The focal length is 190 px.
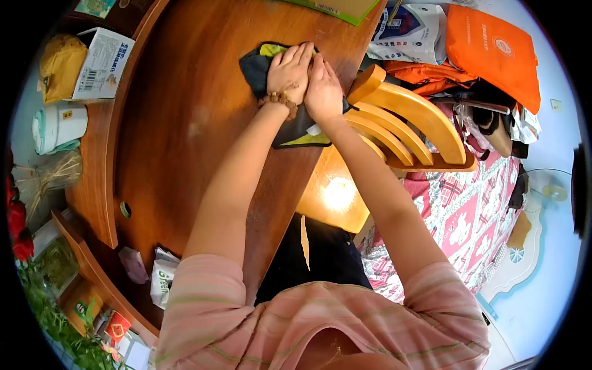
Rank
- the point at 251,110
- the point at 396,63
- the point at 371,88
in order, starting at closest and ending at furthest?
the point at 371,88, the point at 251,110, the point at 396,63

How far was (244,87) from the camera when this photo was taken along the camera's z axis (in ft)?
1.182

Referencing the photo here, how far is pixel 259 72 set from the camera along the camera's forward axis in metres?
0.338

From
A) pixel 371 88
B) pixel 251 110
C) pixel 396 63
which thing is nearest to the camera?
pixel 371 88

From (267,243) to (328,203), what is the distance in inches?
15.73

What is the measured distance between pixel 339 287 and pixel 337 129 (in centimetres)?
27.9

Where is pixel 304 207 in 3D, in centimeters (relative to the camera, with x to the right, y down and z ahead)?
(3.4, 6.6, 80.7)

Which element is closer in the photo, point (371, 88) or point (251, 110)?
point (371, 88)

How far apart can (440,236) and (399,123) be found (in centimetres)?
78.9

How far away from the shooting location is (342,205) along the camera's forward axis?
826 mm

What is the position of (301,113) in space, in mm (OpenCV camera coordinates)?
(10, -167, 384)

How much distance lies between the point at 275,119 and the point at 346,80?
0.662 feet

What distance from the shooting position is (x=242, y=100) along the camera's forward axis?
0.372 m

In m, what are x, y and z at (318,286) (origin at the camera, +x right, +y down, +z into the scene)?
(0.035, 0.150, 0.272)

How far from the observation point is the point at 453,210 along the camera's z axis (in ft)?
2.595

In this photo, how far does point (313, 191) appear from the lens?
798 mm

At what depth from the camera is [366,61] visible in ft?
2.075

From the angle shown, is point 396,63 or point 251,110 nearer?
point 251,110

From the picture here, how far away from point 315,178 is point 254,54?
55.0cm

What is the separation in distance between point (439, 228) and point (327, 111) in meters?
0.948

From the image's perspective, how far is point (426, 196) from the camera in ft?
2.571

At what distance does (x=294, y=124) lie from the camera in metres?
0.390
